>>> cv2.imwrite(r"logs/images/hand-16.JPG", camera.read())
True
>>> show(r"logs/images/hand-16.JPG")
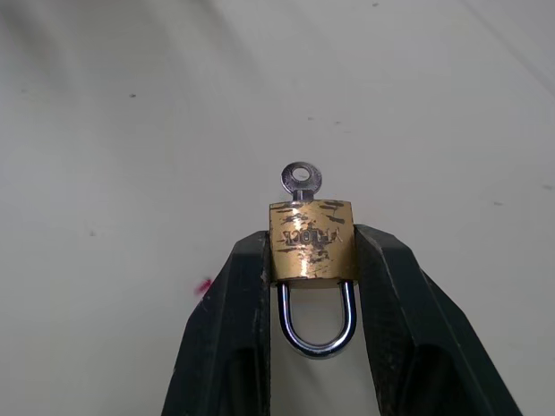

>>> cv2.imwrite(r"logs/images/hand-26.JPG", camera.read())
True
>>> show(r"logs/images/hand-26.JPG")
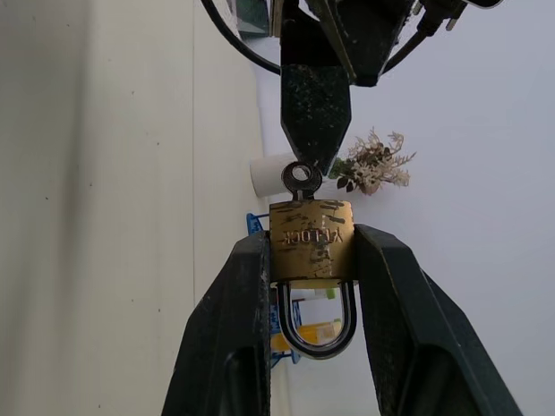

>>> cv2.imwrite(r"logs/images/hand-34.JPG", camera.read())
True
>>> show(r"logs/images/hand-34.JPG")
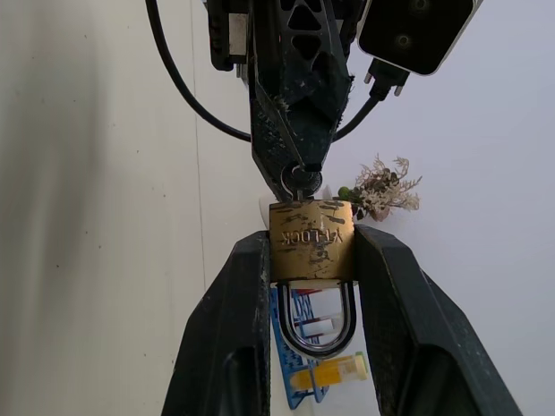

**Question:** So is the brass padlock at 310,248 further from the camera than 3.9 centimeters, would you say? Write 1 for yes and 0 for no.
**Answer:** 1

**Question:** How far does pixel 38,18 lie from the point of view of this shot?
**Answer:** approximately 21.8 centimeters

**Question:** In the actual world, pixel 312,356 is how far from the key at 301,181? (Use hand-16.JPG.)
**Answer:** approximately 4.9 centimeters

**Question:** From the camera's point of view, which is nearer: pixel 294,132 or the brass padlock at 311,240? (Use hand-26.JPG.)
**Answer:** the brass padlock at 311,240

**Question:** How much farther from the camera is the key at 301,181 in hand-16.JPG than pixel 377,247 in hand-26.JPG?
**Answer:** 2.4 centimeters

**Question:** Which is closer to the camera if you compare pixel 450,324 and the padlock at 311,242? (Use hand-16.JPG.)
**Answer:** pixel 450,324

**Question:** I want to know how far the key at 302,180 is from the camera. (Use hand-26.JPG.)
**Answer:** approximately 11.1 centimeters

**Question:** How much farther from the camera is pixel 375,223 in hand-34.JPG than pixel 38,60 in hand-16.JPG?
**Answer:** 59.6 centimeters

